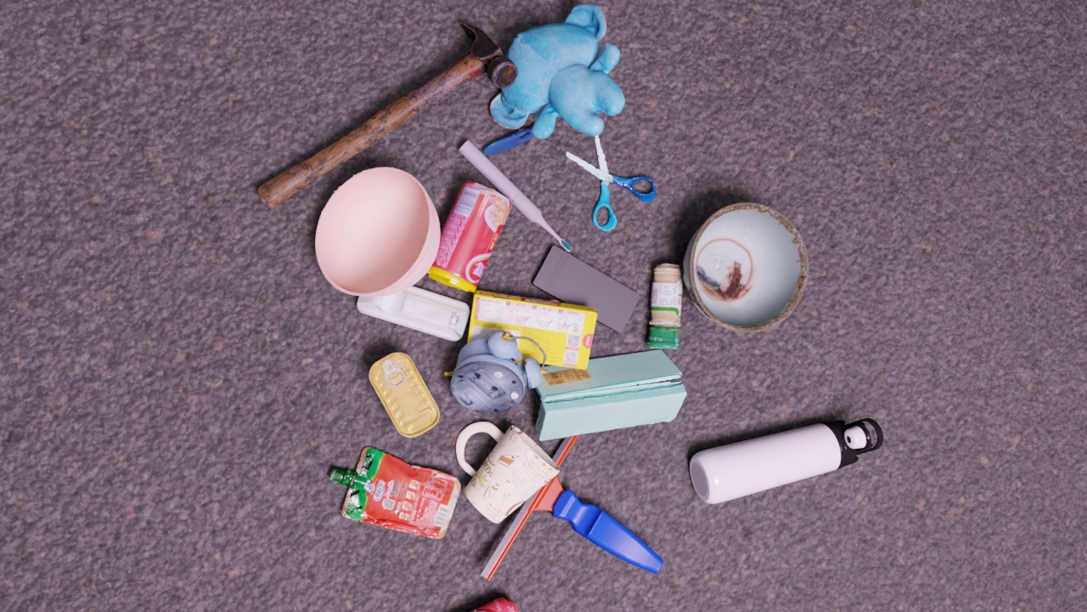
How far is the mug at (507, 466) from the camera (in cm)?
95.2
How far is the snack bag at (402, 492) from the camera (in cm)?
93.7
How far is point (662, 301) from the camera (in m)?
0.985
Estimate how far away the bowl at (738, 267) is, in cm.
99.6
